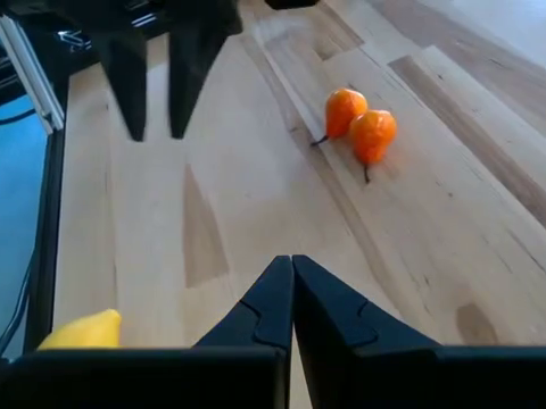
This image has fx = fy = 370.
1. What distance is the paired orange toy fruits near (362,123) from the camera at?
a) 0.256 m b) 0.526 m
a
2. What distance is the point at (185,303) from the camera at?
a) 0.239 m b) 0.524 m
a
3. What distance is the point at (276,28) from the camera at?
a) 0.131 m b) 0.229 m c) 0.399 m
c
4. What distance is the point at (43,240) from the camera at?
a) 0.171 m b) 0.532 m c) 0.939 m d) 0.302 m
d
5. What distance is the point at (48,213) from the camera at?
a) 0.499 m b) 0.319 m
b
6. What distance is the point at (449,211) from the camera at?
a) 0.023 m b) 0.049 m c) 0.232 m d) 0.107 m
c
